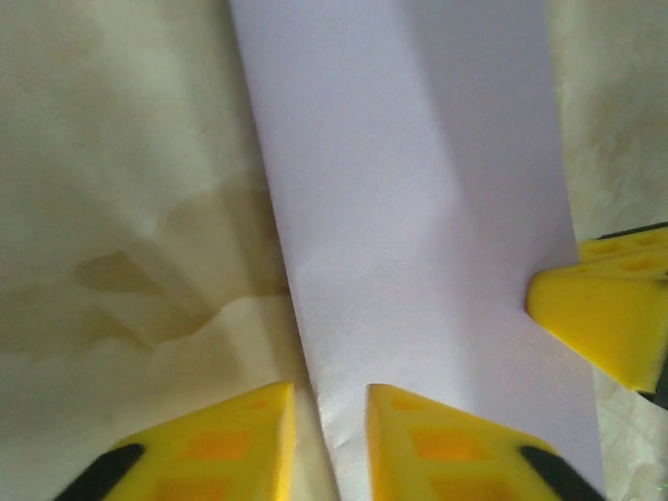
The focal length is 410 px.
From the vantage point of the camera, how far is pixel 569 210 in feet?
0.478

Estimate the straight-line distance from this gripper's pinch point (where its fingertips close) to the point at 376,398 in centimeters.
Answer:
1.5

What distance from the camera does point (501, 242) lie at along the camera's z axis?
13.1 centimetres

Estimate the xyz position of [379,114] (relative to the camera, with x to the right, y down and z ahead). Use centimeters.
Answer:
(1.2, -3.3, 9.7)

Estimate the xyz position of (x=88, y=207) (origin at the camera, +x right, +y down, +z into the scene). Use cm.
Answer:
(-4.0, -0.8, 6.9)

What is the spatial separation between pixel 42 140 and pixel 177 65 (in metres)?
0.025

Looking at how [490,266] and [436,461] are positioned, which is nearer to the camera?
[436,461]

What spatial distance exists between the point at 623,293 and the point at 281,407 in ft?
0.311

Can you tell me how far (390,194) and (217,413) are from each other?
0.064m

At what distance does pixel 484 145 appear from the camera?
0.387ft

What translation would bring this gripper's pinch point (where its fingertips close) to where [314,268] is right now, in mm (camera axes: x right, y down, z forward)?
(-4, -31, 2)

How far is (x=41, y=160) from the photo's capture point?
0.211ft

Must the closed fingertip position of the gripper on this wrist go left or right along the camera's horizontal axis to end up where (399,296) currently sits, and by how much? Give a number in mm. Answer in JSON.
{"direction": "right", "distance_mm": 19}

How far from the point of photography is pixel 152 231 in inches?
2.96

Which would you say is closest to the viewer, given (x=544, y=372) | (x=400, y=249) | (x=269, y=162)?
(x=269, y=162)

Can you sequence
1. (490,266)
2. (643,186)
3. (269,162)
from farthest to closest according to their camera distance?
(643,186), (490,266), (269,162)

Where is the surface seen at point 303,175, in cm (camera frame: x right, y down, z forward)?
(-0.5, -1.7, 8.9)

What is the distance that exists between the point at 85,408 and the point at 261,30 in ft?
0.257

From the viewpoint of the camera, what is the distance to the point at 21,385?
69 millimetres

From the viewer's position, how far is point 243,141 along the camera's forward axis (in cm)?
8.1

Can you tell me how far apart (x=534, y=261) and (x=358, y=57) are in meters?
0.093

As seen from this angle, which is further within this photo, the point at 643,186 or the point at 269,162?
the point at 643,186

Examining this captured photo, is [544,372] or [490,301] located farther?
[544,372]

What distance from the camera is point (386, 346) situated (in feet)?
0.370

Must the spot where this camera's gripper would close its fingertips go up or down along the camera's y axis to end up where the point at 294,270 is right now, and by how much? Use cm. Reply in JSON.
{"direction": "up", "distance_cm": 3.0}

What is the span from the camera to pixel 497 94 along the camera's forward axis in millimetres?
117

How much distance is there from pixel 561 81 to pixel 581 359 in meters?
0.107
